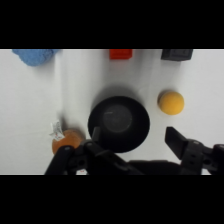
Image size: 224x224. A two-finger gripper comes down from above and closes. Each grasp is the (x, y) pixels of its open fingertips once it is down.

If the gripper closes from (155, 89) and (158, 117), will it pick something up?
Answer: No

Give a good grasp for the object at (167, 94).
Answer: [[162, 116], [176, 88]]

